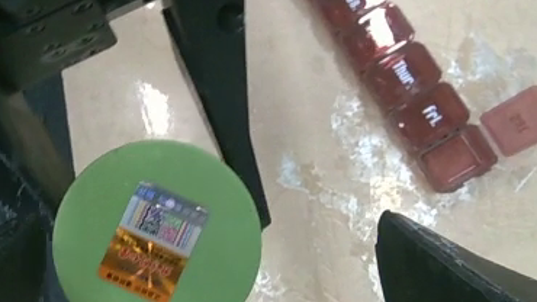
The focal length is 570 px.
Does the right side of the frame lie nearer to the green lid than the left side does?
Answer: No
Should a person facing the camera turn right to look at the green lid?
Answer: Yes
